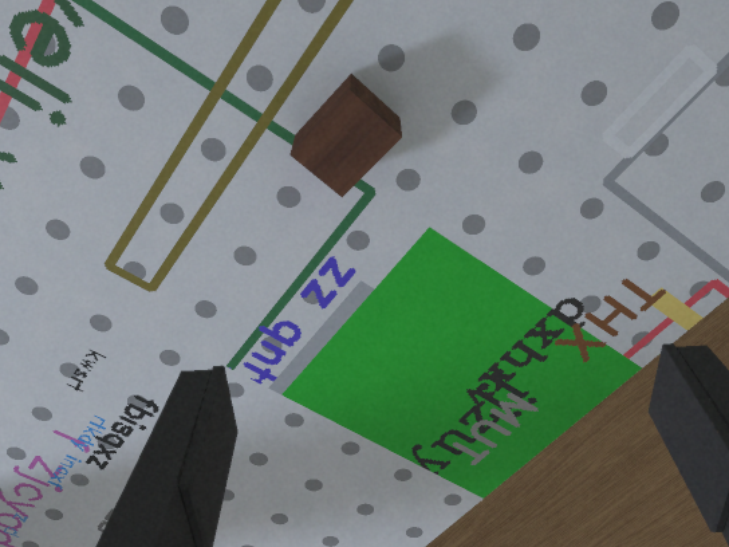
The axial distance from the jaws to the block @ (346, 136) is 3.7 in.
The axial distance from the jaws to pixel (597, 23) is 4.3 in.
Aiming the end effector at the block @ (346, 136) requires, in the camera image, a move up.
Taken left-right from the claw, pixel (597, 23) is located 2.2 in to the right.
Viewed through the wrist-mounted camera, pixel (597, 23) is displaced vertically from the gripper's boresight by 1.6 in up.
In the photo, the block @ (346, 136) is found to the left of the gripper.
